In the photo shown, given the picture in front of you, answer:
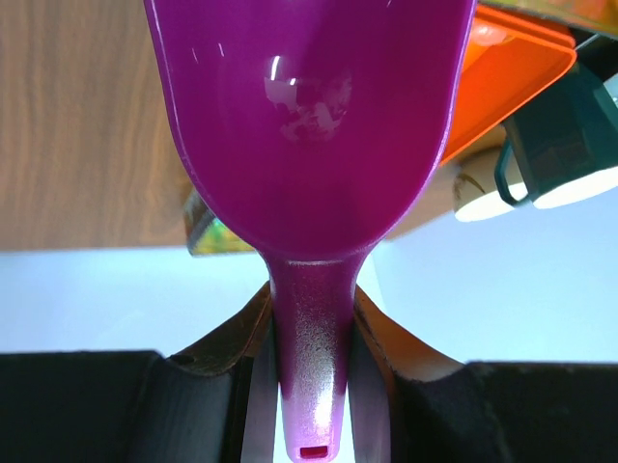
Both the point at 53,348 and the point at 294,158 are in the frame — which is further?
the point at 53,348

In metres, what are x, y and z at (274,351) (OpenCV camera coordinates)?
(-0.013, 0.035, 0.115)

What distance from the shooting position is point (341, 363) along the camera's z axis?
0.111 m

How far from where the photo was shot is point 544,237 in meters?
0.609

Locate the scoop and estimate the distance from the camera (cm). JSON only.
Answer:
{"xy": [309, 125], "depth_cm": 8.6}

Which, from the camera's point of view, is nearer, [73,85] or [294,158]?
[294,158]

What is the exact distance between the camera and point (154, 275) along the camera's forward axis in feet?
1.902

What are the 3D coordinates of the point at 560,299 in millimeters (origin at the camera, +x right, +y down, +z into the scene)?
(380, 97, 586)

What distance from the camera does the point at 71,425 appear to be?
0.098 ft

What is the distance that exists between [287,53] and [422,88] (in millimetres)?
30

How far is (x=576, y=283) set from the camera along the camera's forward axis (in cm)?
57.0

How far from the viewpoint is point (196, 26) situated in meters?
0.075

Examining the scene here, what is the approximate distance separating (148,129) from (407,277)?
0.645 metres

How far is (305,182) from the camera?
90mm

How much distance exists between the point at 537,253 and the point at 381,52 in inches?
25.28

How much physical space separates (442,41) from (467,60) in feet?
0.838

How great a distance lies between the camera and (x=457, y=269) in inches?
28.78

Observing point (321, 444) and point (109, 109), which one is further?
point (109, 109)
